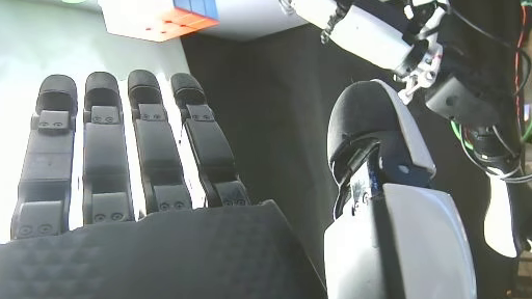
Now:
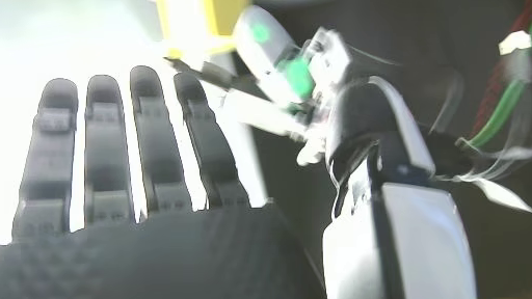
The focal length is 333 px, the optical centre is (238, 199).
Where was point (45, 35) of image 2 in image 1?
[9, 77]
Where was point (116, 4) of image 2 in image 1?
[80, 45]
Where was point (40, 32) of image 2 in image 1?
[3, 74]
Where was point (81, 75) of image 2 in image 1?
hidden
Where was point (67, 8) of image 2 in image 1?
[30, 50]
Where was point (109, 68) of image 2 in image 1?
hidden
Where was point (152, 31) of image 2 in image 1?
[116, 69]
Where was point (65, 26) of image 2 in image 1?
[29, 67]
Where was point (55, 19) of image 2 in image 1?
[19, 61]
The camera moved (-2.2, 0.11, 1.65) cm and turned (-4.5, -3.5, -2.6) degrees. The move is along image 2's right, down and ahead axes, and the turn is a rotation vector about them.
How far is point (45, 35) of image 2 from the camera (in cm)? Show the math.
Match in image 1: (9, 77)
Lens distortion: too large to triangulate
Estimated depth: about 42.3 cm
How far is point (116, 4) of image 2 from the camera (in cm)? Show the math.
Match in image 1: (80, 45)
Lens distortion: too large to triangulate
Estimated depth: about 49.5 cm
